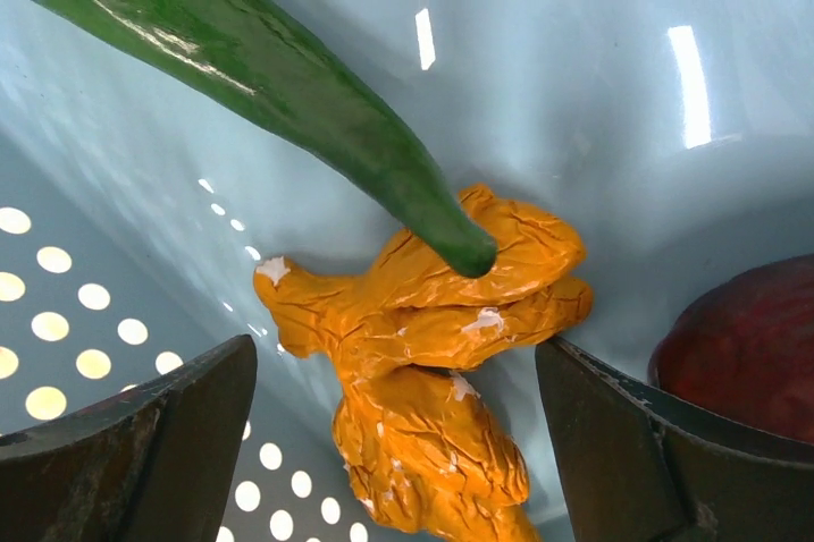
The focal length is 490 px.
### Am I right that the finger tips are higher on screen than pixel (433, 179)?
No.

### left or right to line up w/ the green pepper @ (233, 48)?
Left.

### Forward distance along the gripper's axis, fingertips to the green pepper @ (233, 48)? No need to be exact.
2 centimeters.

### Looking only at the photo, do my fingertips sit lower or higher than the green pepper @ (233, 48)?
Lower.

